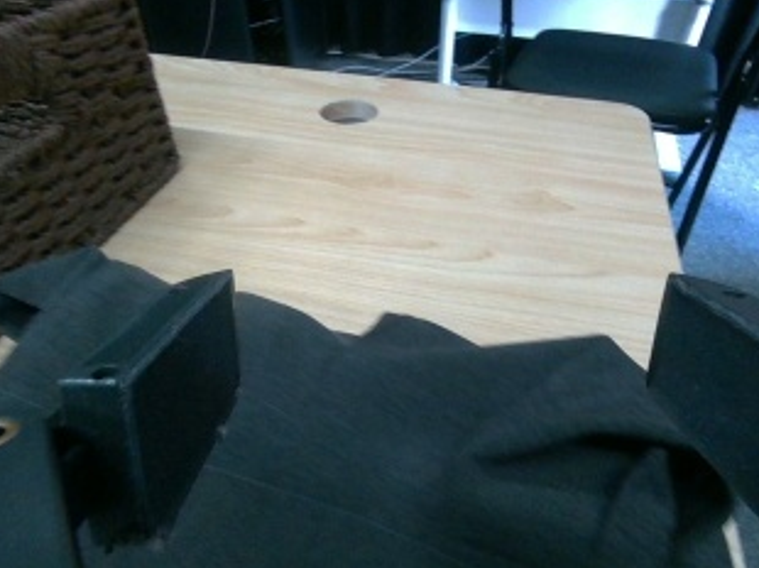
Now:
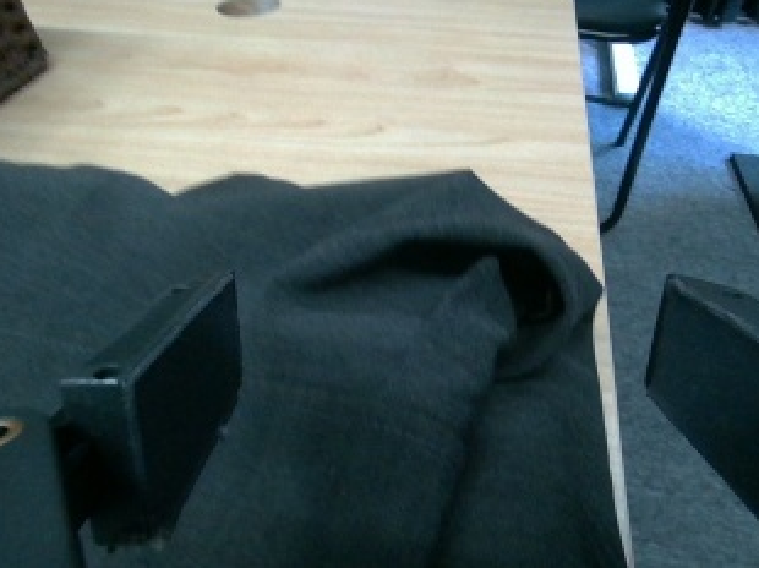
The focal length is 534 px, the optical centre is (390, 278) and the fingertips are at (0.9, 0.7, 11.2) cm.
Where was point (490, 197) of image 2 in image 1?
[633, 369]
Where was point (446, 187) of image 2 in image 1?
[593, 356]
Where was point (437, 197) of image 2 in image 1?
[588, 368]
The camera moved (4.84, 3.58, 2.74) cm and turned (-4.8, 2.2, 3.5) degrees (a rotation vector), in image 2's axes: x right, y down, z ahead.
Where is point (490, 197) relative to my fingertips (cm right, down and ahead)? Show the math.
In image 1: (633, 369)
Lens distortion: small
Without the rotation = (633, 369) rotated by (4.8, -2.2, -3.5) degrees = (610, 308)
Parallax in x = 610 - 490 = 120 px
Pixels from centre = 610 - 390 = 220 px
Depth = (focal length · move right - pixels from centre · move ahead) / parallax = (534 · 4.84 - 220 · 2.74) / 120 = (2584.56 - 602.8) / 120 = 1981.76 / 120 = 16.5 cm
Right of the camera = (x - centre x) · depth / focal length = (490 - 390) · 16.5 / 534 = 3.1 cm
Down from the camera = (y - centre y) · depth / focal length = (197 - 278) · 16.5 / 534 = -2.5 cm
Offset = (right, down, depth) - fingertips = (3.1, -2.5, 16.5) - (0.9, 0.7, 11.2) = (2.2, -3.2, 5.3) cm
Would the fingertips close on that exact spot? no
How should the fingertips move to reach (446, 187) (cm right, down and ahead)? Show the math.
In image 1: (593, 356)
Lens distortion: small
Without the rotation = (593, 356) rotated by (4.8, -2.2, -3.5) degrees = (571, 298)
Parallax in x = 571 - 446 = 125 px
Pixels from centre = 571 - 390 = 181 px
Depth = (focal length · move right - pixels from centre · move ahead) / parallax = (534 · 4.84 - 181 · 2.74) / 125 = (2584.56 - 495.94) / 125 = 2088.62 / 125 = 16.7 cm
Right of the camera = (x - centre x) · depth / focal length = (446 - 390) · 16.7 / 534 = 1.8 cm
Down from the camera = (y - centre y) · depth / focal length = (187 - 278) · 16.7 / 534 = -2.8 cm
Offset = (right, down, depth) - fingertips = (1.8, -2.8, 16.7) - (0.9, 0.7, 11.2) = (0.9, -3.5, 5.5) cm
Would the fingertips close on that exact spot? no
